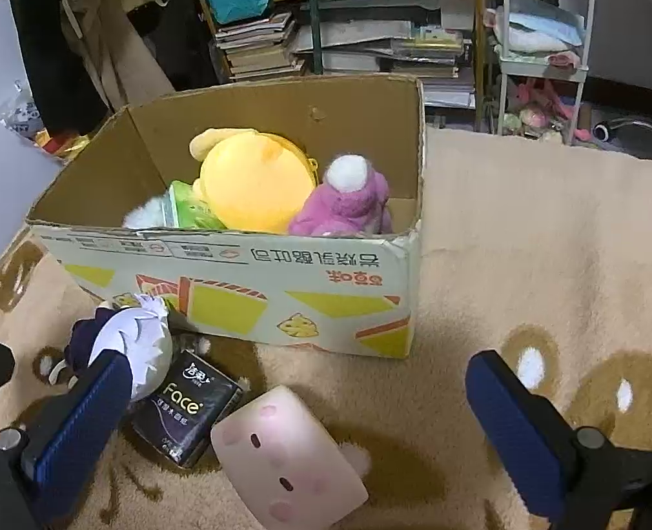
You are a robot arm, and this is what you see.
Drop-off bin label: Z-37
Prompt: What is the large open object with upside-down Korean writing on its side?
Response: A cardboard box

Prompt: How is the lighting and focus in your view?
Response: The scene is evenly lit indoors, and the image is slightly soft but clear enough to make out the objects.

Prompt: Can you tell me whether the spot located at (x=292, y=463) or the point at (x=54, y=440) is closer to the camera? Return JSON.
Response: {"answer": "point at (x=54, y=440)"}

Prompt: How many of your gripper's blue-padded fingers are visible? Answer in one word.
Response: Two

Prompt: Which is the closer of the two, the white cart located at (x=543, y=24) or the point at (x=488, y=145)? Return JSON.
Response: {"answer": "point at (x=488, y=145)"}

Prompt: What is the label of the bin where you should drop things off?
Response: The drop-off bin is labeled Z-37.

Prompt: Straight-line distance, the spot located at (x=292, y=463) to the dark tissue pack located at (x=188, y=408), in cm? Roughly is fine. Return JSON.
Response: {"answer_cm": 9}

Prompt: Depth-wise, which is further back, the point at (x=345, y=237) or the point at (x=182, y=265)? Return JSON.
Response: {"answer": "point at (x=182, y=265)"}

